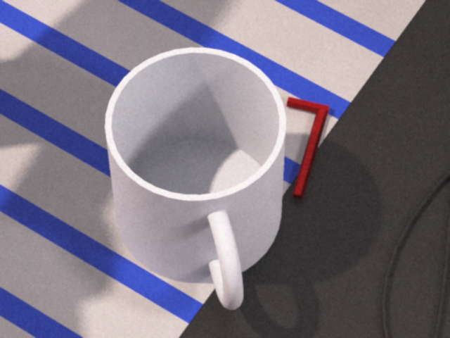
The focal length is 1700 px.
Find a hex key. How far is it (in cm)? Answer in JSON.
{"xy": [311, 141], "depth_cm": 92.3}
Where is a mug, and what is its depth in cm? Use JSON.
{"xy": [197, 150], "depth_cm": 92.2}
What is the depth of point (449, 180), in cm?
91.7
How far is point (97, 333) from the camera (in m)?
0.871
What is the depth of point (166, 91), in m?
0.879
